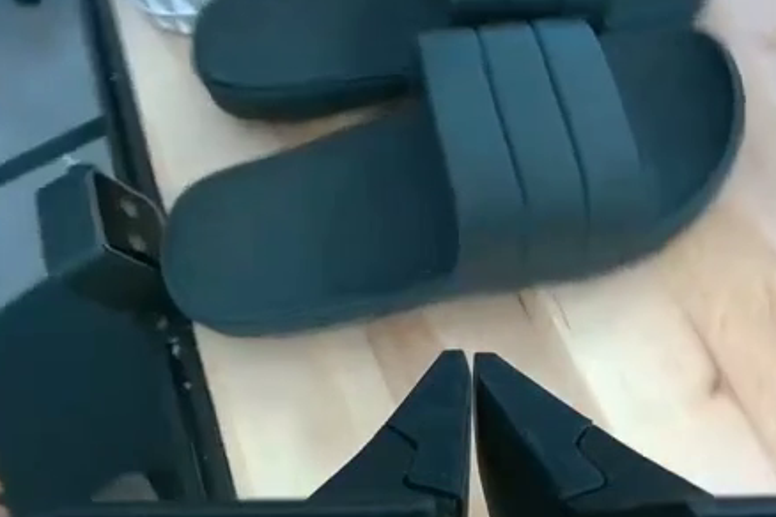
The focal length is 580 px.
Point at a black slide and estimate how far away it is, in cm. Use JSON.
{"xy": [523, 181], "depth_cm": 19.1}
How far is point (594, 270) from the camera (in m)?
0.216
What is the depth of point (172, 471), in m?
0.230
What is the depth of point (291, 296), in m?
0.229
